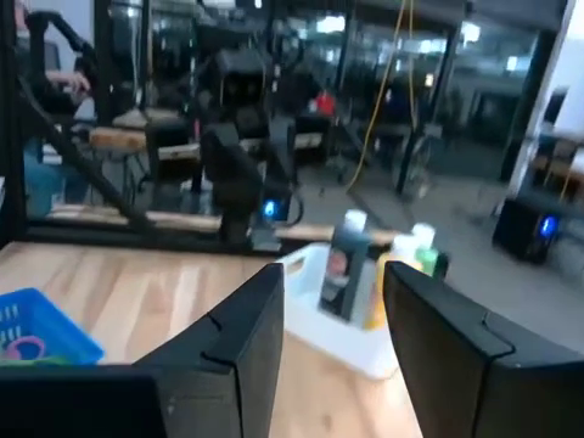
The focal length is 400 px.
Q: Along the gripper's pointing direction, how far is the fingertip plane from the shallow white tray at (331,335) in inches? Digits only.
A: 12.0
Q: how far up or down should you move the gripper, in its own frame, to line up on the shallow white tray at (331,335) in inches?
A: down: 9.7
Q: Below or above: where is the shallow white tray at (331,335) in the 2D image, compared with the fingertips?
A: below
